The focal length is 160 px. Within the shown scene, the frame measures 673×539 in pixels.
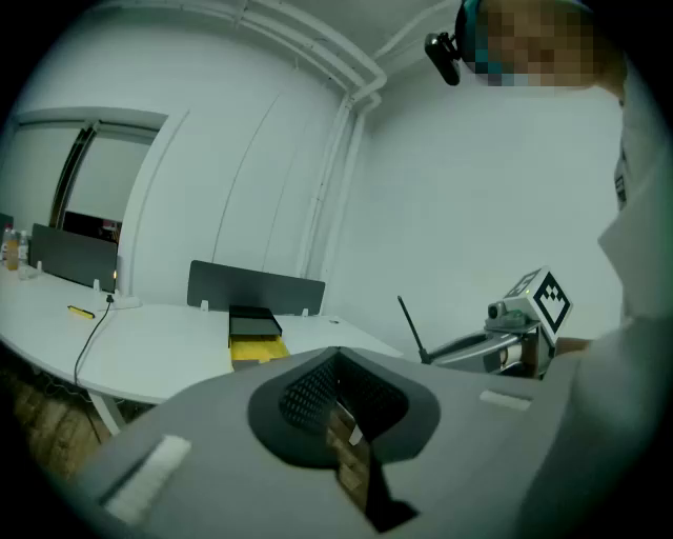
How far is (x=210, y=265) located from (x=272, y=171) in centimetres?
69.9

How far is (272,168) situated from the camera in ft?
2.956

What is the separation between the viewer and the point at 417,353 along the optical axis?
0.742 metres

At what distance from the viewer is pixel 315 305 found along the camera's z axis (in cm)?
107.5

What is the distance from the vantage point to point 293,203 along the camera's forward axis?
102.7 centimetres

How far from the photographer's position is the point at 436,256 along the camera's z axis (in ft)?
2.536

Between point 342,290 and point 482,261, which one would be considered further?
point 342,290

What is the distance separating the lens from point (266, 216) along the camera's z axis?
3.046ft

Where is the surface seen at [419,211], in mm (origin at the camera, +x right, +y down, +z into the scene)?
(506, -355, 887)

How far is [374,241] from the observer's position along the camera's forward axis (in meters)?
1.100

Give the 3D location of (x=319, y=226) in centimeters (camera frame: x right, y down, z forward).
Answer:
(-13.5, -31.2, 116.3)

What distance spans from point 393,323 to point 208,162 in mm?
1445

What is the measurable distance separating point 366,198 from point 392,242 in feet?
1.597

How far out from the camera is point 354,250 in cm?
122.2

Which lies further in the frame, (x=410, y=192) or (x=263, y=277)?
(x=410, y=192)

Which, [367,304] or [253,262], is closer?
[253,262]

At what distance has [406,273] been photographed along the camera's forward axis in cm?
89.2

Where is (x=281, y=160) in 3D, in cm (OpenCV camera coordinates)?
(-37.8, -73.1, 92.2)

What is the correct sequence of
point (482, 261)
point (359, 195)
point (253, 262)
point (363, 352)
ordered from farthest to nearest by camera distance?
point (359, 195) > point (253, 262) > point (482, 261) > point (363, 352)

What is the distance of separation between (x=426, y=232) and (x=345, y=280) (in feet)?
2.232

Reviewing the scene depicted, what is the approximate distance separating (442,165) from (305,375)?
48.03 inches

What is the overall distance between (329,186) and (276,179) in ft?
1.420

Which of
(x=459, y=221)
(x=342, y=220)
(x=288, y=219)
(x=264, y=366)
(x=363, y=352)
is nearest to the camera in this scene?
(x=264, y=366)
